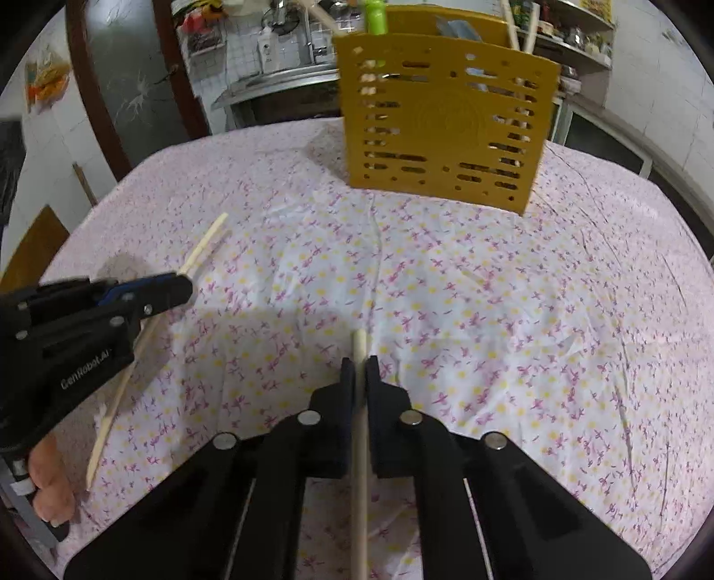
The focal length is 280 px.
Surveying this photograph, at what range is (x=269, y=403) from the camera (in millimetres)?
113

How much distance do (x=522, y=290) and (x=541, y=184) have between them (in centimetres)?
14.8

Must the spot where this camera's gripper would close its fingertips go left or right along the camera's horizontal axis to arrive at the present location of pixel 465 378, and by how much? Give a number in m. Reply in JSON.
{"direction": "right", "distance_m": 0.047}

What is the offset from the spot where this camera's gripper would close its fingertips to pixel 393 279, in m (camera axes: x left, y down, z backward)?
(-0.018, -0.044, -0.020)

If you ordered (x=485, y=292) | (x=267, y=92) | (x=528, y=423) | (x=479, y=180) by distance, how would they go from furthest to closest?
(x=267, y=92), (x=479, y=180), (x=485, y=292), (x=528, y=423)

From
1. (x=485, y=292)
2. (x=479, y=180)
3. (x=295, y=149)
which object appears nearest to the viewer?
(x=485, y=292)

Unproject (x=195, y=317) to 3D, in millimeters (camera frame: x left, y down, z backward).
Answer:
(98, 15, -144)

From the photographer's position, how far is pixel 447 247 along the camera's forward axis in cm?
16.1

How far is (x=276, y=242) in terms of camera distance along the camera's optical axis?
17.5 centimetres

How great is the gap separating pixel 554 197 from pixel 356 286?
205mm

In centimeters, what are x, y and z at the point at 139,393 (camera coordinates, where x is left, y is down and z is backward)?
(12.7, 5.8, -11.4)

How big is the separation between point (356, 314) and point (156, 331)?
12.8 centimetres

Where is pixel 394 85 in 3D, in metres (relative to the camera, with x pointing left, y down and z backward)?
(-0.024, -0.135, -0.141)

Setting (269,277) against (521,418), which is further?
(269,277)

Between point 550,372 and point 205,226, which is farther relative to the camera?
point 205,226

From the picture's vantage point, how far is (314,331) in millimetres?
134

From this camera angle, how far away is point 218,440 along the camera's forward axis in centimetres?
6.1

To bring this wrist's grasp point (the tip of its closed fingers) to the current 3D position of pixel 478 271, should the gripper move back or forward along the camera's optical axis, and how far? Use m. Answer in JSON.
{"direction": "forward", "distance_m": 0.019}

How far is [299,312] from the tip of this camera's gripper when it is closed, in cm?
4.3

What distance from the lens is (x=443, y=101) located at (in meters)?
0.141

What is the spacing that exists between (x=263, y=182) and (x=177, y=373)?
0.582 feet

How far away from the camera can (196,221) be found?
203 mm

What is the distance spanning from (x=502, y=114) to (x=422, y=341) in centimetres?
15.4

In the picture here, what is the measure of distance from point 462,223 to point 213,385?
0.181 meters

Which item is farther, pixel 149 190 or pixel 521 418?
pixel 149 190

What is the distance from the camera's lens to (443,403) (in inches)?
4.20

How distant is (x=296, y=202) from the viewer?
0.200 m
